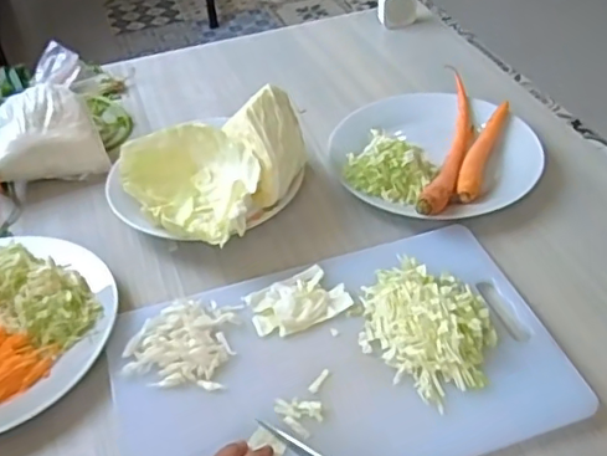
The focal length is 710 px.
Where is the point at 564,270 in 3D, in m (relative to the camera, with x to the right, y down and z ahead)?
(0.245, 0.040, 0.661)

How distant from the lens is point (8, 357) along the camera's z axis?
1.913 ft

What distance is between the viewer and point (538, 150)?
75.4 centimetres

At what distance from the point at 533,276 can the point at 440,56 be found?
423 mm

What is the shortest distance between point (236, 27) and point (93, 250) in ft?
7.044

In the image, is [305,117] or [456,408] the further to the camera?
[305,117]

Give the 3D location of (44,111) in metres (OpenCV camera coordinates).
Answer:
(-0.284, -0.128, 0.774)

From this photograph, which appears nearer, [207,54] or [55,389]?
[55,389]

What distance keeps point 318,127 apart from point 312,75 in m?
0.137

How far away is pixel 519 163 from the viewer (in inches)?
29.32

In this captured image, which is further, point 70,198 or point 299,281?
point 70,198

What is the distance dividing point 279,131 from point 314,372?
0.236 meters

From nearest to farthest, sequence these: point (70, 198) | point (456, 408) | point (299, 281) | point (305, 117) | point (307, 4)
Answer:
point (456, 408) → point (299, 281) → point (70, 198) → point (305, 117) → point (307, 4)

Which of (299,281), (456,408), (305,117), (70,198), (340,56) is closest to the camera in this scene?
(456,408)

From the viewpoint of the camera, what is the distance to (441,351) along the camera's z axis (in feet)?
1.822

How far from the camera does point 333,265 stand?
651 mm

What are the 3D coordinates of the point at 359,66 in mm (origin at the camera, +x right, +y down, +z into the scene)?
(78, -224, 978)

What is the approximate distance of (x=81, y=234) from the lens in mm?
731

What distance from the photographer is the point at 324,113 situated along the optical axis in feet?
2.847

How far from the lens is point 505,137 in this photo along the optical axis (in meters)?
0.780

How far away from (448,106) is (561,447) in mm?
438

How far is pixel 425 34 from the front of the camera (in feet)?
3.372

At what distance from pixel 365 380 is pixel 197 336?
0.476 feet
